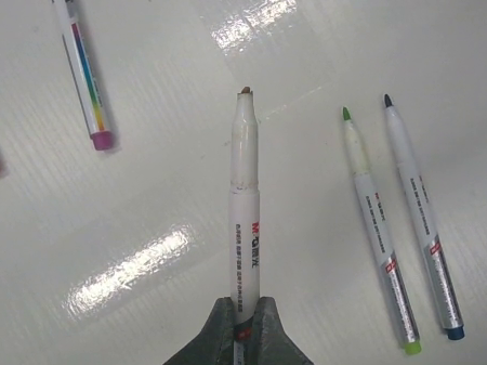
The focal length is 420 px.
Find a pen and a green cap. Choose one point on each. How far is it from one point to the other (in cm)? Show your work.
Pen: at (416, 194), depth ≈ 21.9 cm
Green cap: at (411, 348), depth ≈ 22.5 cm
Gap across the image ≈ 8.2 cm
Depth gap = 22.5 - 21.9 = 0.6 cm
Total distance = √(gap across the image² + depth gap²) = √(8.2² + 0.6²) = 8.2 cm
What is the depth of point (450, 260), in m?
0.228
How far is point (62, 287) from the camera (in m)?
0.225
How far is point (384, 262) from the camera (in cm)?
22.1
